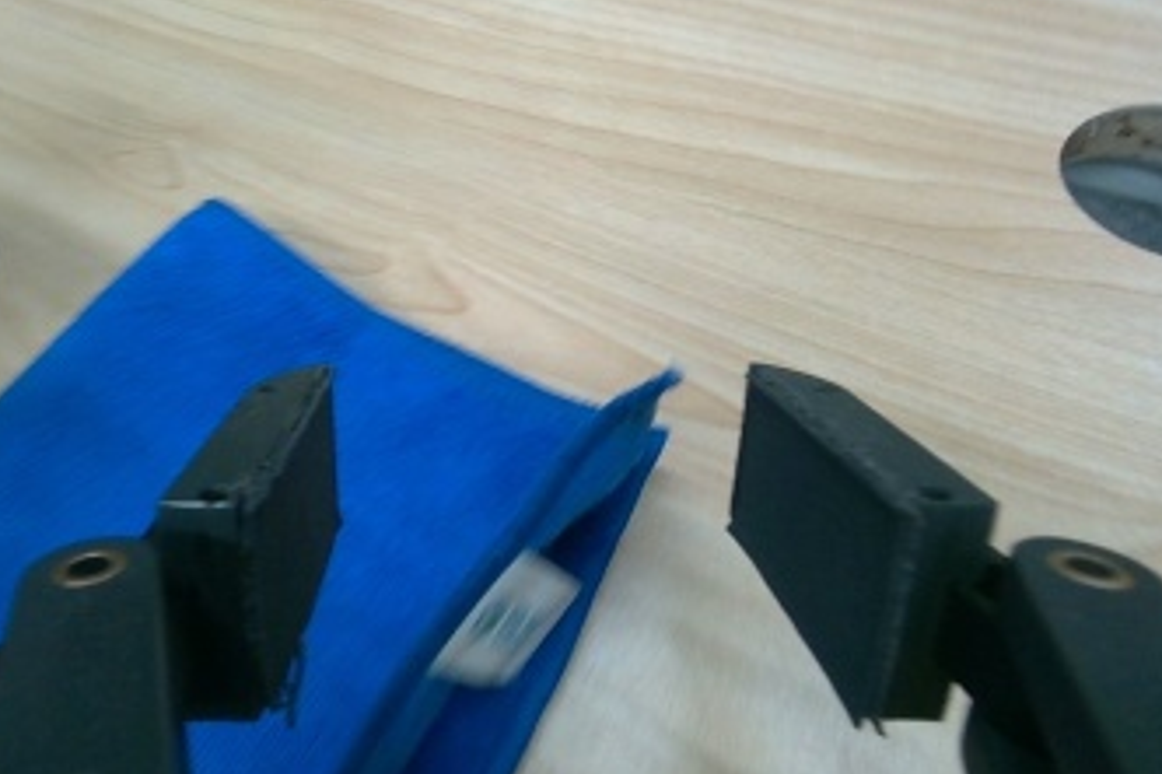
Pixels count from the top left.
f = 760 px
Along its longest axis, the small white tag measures 25 mm.
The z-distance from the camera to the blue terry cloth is 159 mm.
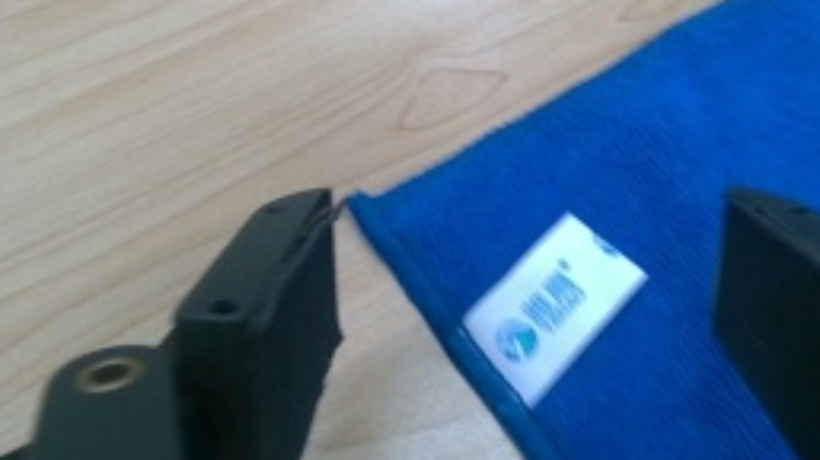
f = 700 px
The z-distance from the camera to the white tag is 141 mm.
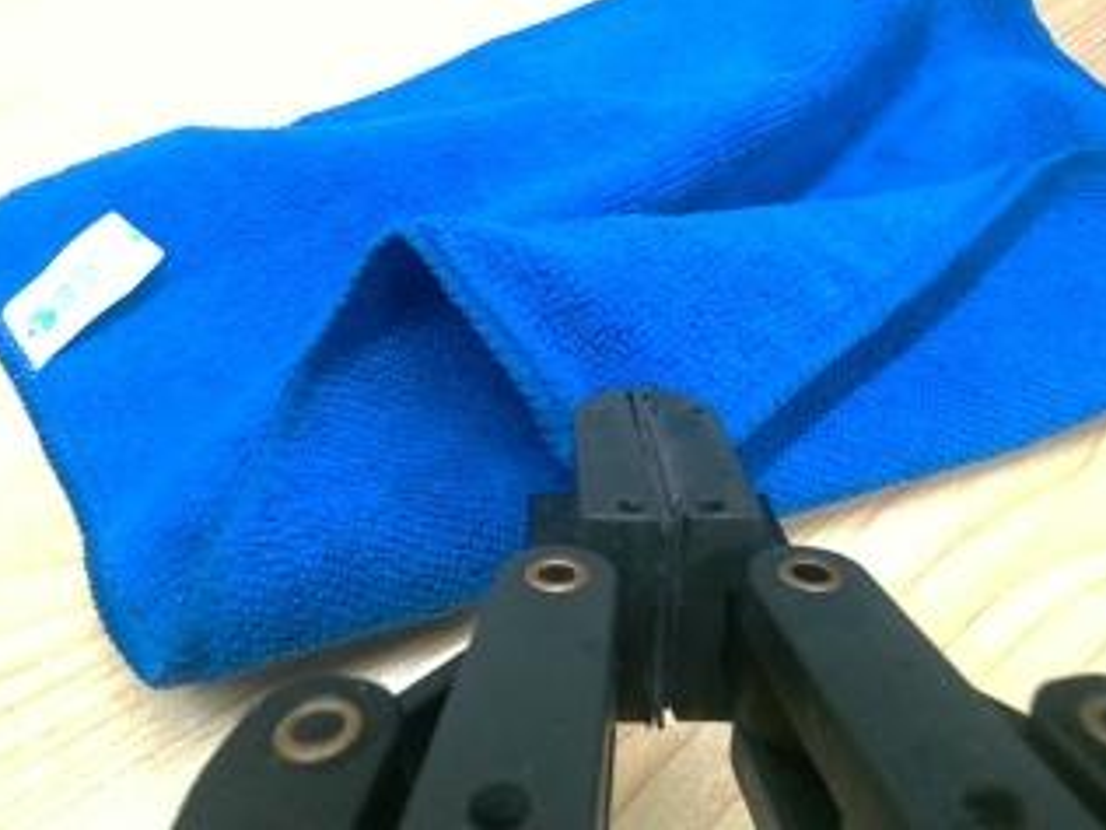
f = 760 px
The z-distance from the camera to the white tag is 169 mm.
